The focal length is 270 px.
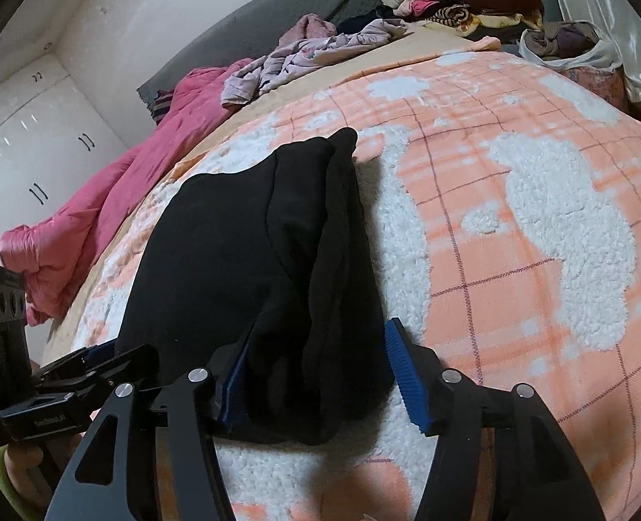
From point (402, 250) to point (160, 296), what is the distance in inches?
6.25

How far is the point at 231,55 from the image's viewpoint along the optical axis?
4.676ft

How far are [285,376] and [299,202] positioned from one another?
3.61 inches

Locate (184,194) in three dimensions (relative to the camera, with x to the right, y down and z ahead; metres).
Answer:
(-0.145, -0.070, 0.250)

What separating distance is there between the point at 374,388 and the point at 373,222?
4.19 inches

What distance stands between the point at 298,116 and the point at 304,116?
16 millimetres

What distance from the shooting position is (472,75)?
0.858 feet

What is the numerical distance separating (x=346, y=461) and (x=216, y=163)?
49.2 centimetres

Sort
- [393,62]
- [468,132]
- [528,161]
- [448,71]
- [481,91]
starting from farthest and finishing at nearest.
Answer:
1. [393,62]
2. [448,71]
3. [481,91]
4. [468,132]
5. [528,161]

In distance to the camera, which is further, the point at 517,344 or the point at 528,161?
the point at 528,161

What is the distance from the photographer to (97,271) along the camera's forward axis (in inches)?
22.76

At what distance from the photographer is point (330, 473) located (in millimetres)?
94

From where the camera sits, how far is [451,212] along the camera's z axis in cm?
14.7

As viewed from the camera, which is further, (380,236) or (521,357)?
(380,236)

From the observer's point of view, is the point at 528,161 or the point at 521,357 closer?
the point at 521,357

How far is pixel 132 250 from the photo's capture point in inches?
15.34

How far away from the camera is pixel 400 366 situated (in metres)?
0.092

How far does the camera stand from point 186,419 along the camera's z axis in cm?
5.5

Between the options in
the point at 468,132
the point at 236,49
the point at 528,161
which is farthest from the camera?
the point at 236,49

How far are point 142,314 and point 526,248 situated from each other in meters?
0.248

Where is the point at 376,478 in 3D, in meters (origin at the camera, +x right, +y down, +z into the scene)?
(0.023, 0.094, 0.084)

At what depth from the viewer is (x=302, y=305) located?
4.59 inches

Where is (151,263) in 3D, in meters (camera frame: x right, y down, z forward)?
(-0.141, 0.002, 0.190)
